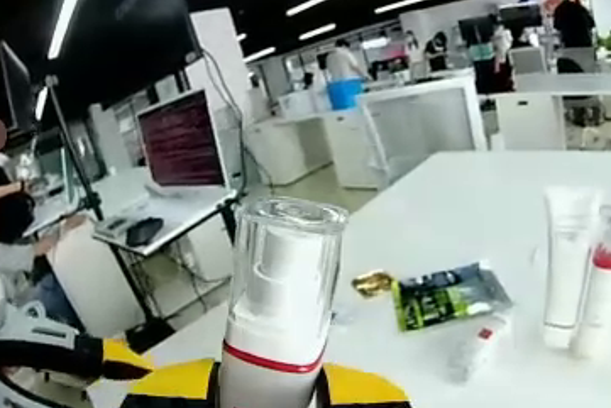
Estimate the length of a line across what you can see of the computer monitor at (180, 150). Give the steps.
Real size ≈ 21.7 cm
Opposite edges: (169, 100), (189, 185)
Size in the image = √((189 − 169)² + (185 − 100)²) = 87 px
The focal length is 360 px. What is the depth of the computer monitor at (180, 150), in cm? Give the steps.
Distance = focal length × real size / size in the image = 360 × 21.7 / 87 = 89.8 cm
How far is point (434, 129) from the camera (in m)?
1.137
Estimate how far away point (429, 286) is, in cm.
47.4
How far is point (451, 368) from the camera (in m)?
0.326
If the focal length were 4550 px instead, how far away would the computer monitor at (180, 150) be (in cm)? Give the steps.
Distance = focal length × real size / size in the image = 4550 × 21.7 / 87 = 1134.9 cm
